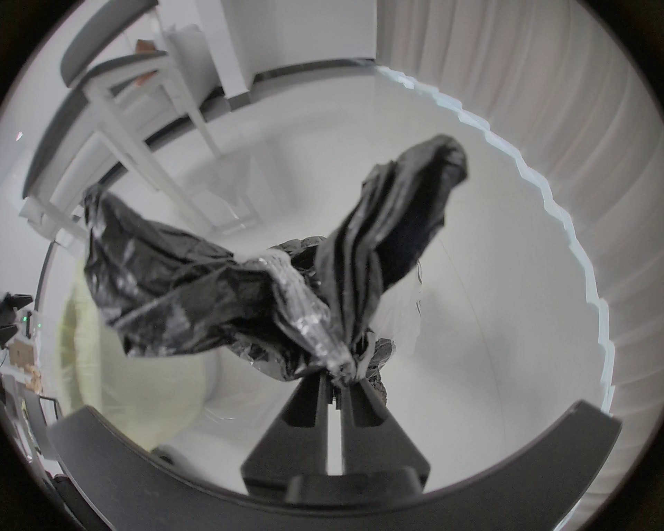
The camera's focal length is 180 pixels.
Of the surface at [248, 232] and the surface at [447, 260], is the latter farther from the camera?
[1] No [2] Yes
1

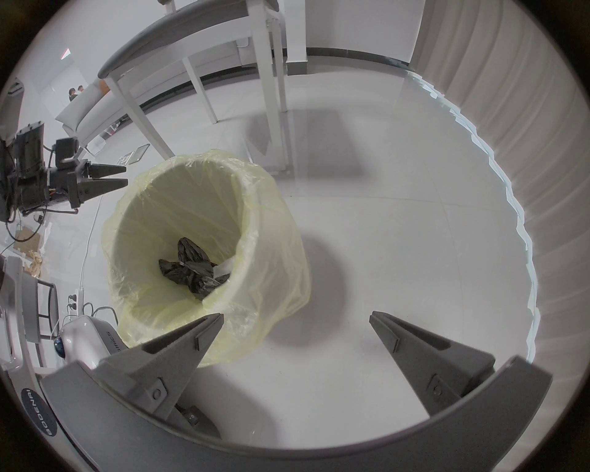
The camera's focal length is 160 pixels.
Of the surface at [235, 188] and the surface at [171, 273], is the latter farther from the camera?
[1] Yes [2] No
1

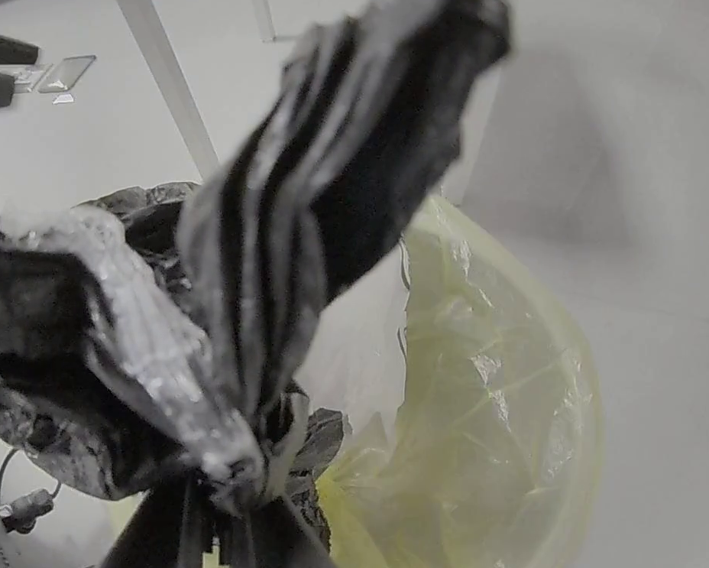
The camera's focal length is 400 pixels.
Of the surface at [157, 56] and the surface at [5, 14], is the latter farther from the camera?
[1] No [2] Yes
2

